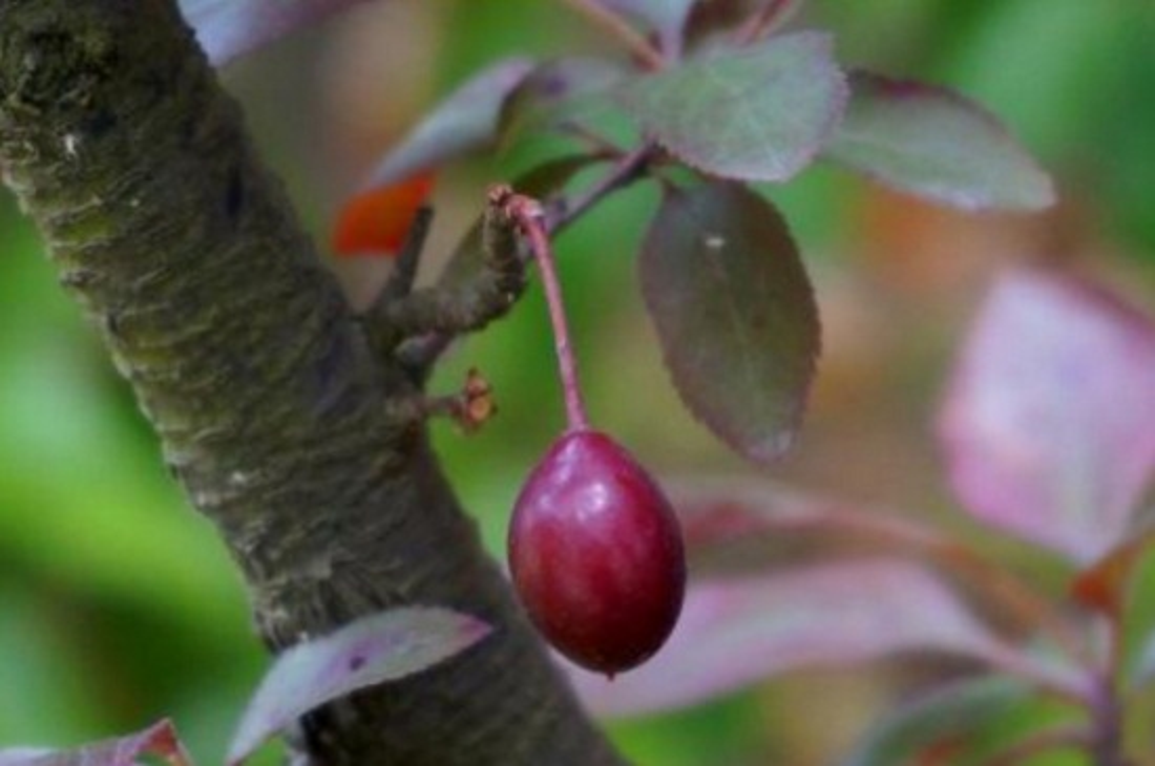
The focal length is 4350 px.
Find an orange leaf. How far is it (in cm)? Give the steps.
Pixel: (381, 217)
Edges: (337, 252), (433, 177)
Size in pixels = sqrt((433 - 337)**2 + (252 - 177)**2) = 122 px
Physical size ~ 1.1 cm
Distance from the camera = focal length * physical size / size in pixels = 4350 * 1.1 / 122 = 39.2 cm
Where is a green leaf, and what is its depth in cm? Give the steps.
Pixel: (731, 313)
Edges: (698, 187), (769, 460)
Size in pixels = sqrt((769 - 698)**2 + (460 - 187)**2) = 282 px
Physical size ~ 2.3 cm
Distance from the camera = focal length * physical size / size in pixels = 4350 * 2.3 / 282 = 35.5 cm
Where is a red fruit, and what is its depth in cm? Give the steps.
Pixel: (597, 555)
Edges: (572, 431), (622, 670)
Size in pixels = sqrt((622 - 572)**2 + (670 - 431)**2) = 244 px
Physical size ~ 1.8 cm
Distance from the camera = focal length * physical size / size in pixels = 4350 * 1.8 / 244 = 32.1 cm
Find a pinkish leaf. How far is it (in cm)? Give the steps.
Pixel: (805, 634)
Edges: (574, 676), (1065, 668)
Size in pixels = sqrt((1065 - 574)**2 + (676 - 668)**2) = 491 px
Physical size ~ 4.9 cm
Distance from the camera = focal length * physical size / size in pixels = 4350 * 4.9 / 491 = 43.4 cm
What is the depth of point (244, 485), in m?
0.35
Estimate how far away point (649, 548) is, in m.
0.31
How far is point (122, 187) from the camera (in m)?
0.33
